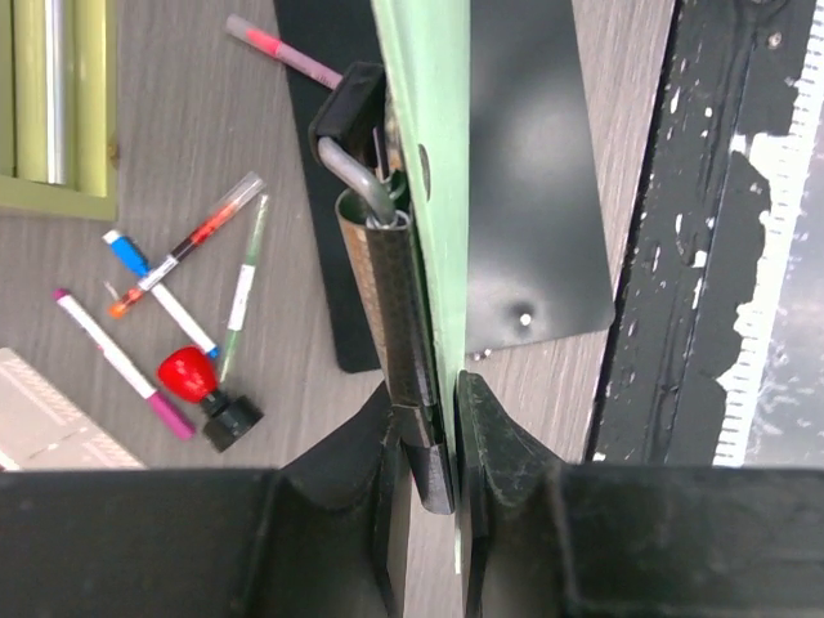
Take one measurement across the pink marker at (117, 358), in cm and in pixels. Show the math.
Physical span ≈ 14.3 cm
Endpoints: (54, 291), (191, 437)
Span in pixels = √((191 - 54)² + (437 - 291)²) = 200 px
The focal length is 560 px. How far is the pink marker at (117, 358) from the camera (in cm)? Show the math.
Distance = focal length · physical span / span in pixels = 560 · 14.3 / 200 = 40.0 cm
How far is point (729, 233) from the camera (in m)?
0.440
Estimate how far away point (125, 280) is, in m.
0.407
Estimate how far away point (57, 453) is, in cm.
36.0
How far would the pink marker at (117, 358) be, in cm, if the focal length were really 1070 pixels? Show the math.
Distance = focal length · physical span / span in pixels = 1070 · 14.3 / 200 = 76.5 cm
